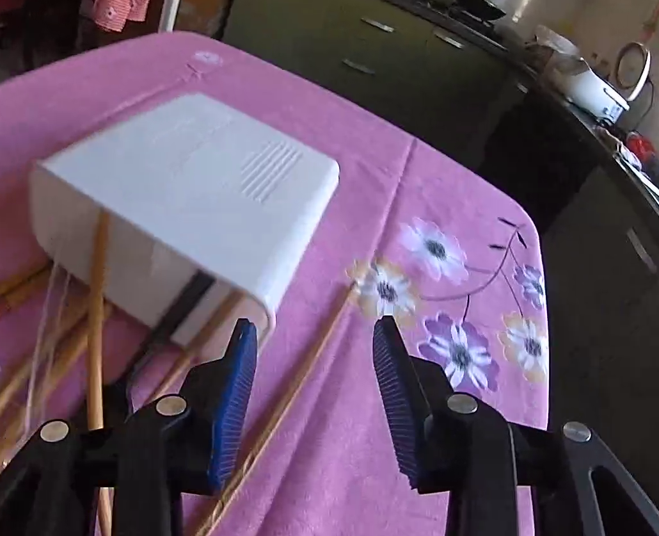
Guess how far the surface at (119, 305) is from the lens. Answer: That's 19.1 cm.
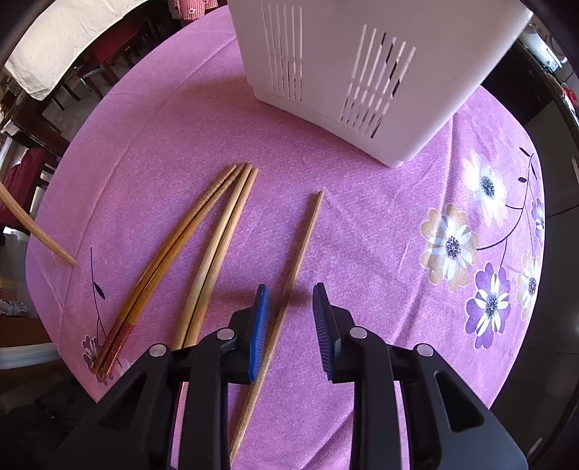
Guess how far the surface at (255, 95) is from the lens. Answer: That's 15.5 cm.
